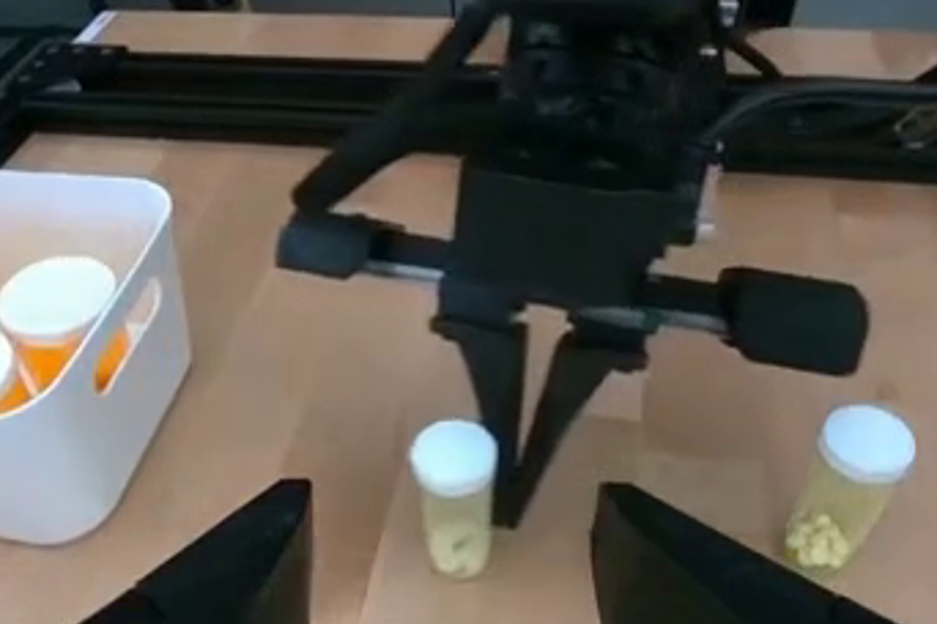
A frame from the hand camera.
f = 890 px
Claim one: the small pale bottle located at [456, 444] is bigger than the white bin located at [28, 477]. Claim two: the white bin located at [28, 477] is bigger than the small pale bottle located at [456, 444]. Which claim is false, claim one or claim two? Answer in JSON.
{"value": "claim one"}

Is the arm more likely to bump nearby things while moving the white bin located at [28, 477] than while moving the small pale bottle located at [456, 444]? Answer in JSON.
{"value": "yes"}

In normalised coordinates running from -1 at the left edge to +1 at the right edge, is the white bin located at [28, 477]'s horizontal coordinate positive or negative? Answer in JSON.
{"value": "negative"}

